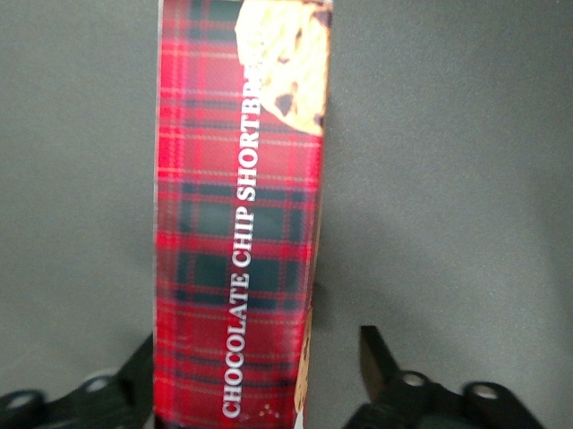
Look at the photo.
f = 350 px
line length the spot at (24, 273) to the box seen at (237, 206) (meters): 0.158
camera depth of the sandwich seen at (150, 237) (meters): sandwich not found
